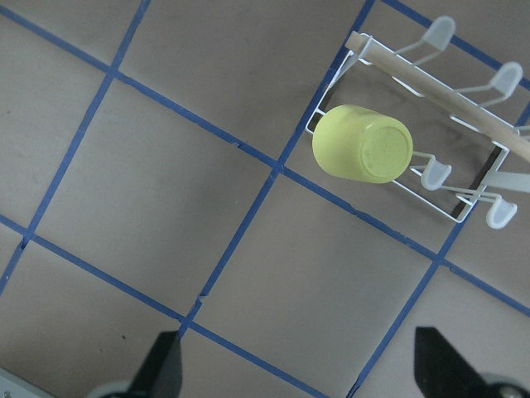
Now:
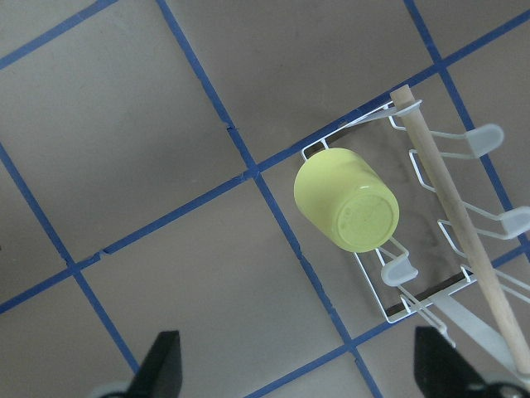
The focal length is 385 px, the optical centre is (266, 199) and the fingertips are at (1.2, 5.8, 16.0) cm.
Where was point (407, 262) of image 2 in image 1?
[438, 163]
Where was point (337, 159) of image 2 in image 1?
[337, 117]
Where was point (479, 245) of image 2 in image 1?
[488, 116]
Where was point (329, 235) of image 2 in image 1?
[364, 179]
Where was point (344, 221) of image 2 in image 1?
[369, 161]
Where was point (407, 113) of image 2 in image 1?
[367, 51]
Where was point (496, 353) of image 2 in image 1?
out of view
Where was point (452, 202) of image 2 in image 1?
[443, 96]
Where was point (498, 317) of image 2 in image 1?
out of view
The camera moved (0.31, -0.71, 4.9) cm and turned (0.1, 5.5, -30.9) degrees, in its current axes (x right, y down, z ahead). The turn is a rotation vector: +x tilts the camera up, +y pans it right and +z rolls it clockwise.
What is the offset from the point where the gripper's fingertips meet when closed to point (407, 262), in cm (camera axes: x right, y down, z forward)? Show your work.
Same point in image 1: (438, 163)
Lens distortion: small
Corrected for the turn = (438, 163) rotated by (-0.1, -5.5, 30.9) degrees = (391, 245)
Parallax in y = 245 - 262 = -17 px
Pixels from centre = 245 - 199 = 46 px
Depth = (focal length * move down - pixels from centre * move ahead) / parallax = (385 * (-0.71) - 46 * 4.9) / (-17) = (-273.35 - 225.4) / (-17) = -498.75 / (-17) = 29.3 cm
Right of the camera = (x - centre x) * depth / focal length = (407 - 266) * 29.3 / 385 = 10.7 cm
Down from the camera = (y - centre y) * depth / focal length = (262 - 199) * 29.3 / 385 = 4.8 cm
From the fingertips = (right, down, depth) - fingertips = (10.7, 4.8, 29.3) - (1.2, 5.8, 16.0) = (9.5, -1.0, 13.3) cm
Is that point where the fingertips would close? no
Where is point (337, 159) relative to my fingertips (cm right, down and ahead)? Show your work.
Same point in image 1: (337, 117)
Lens distortion: small
Corrected for the turn = (337, 117) rotated by (-0.1, -5.5, 30.9) degrees = (332, 157)
Parallax in x = 332 - 337 = -5 px, too small to triangulate
Depth: about 33.0 cm
Right of the camera = (x - centre x) * depth / focal length = (337 - 266) * 33.0 / 385 = 6.1 cm
Down from the camera = (y - centre y) * depth / focal length = (159 - 199) * 33.0 / 385 = -3.4 cm
From the fingertips = (right, down, depth) - fingertips = (6.1, -3.4, 33.0) - (1.2, 5.8, 16.0) = (4.9, -9.2, 17.0) cm
Is that point where the fingertips would close? no
